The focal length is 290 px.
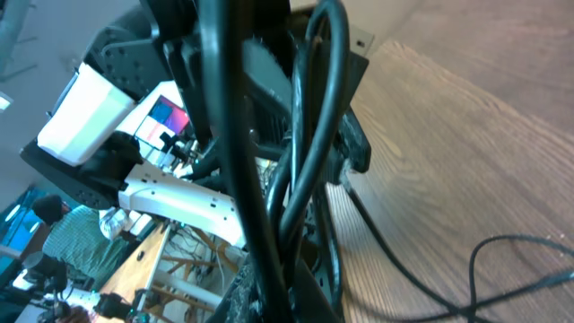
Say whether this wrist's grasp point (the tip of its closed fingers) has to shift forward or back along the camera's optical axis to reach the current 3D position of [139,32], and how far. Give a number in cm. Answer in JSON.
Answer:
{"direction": "forward", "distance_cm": 12.8}

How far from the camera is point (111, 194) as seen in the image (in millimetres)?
397

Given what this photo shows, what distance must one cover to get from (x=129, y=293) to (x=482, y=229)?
1.375 m

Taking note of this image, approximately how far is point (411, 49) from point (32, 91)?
4.130 m

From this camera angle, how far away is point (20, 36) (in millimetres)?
3053

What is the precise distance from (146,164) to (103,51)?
220 millimetres

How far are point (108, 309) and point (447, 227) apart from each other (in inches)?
44.61

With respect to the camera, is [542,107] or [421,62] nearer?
[542,107]

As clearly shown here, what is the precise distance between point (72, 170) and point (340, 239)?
1.398 feet

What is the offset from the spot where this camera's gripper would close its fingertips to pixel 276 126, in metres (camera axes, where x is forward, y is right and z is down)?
(0.065, -0.004, -0.053)

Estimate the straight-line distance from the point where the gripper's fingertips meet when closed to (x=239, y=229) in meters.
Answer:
0.337

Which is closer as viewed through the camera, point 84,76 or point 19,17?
point 84,76

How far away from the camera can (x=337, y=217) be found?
0.567 m

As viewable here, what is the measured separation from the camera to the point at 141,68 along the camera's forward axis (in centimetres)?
23.6

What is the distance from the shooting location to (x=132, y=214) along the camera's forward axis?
1430mm

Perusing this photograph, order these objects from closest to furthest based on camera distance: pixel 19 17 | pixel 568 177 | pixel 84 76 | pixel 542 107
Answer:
pixel 84 76 → pixel 568 177 → pixel 542 107 → pixel 19 17

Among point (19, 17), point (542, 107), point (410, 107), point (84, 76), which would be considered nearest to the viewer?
point (84, 76)

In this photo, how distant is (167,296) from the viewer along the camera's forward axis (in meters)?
1.870

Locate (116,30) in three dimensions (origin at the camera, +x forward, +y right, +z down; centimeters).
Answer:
(22.4, -13.1, -10.1)

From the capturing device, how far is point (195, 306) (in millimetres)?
2043

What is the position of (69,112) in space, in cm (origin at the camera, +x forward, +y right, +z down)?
(31.1, -23.2, -5.1)

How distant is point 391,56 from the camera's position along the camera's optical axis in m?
0.773

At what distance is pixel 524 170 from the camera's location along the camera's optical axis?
1.159ft

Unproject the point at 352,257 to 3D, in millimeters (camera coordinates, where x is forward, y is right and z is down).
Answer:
(482, 112, 162)

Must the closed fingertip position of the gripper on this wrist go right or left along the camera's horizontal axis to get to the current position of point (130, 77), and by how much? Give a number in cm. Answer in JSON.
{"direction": "left", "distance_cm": 13.2}

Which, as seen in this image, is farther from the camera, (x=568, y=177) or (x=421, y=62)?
(x=421, y=62)

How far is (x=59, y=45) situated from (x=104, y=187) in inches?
148.32
